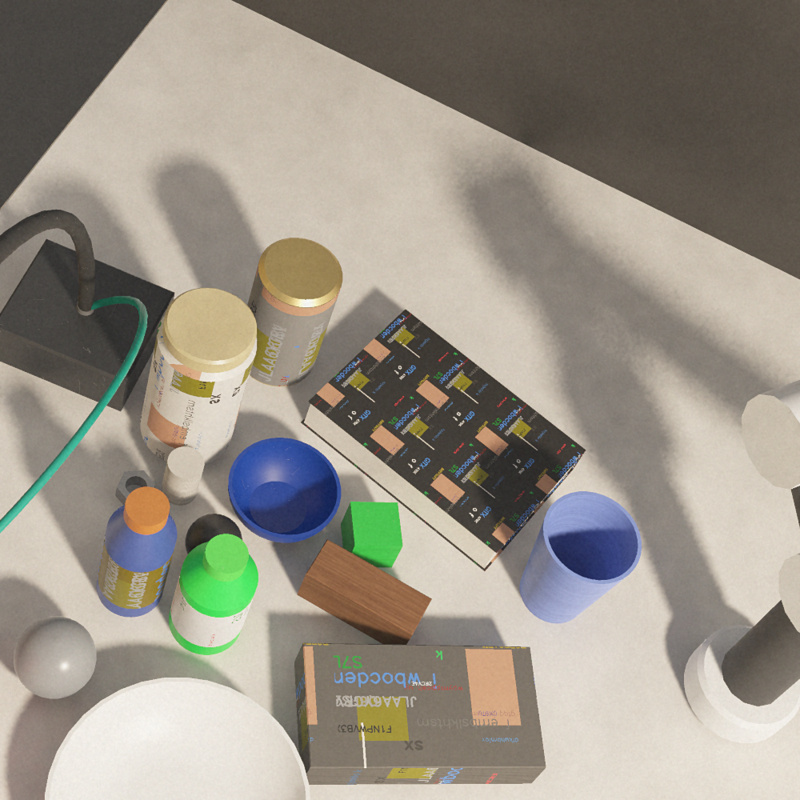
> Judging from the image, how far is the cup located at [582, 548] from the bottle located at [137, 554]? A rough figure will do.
The distance of the cup located at [582, 548] from the bottle located at [137, 554] is about 36 cm.
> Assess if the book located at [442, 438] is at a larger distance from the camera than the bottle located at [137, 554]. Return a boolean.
True
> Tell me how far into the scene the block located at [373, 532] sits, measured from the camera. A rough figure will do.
The z-distance from the camera to the block located at [373, 532] is 121 cm.
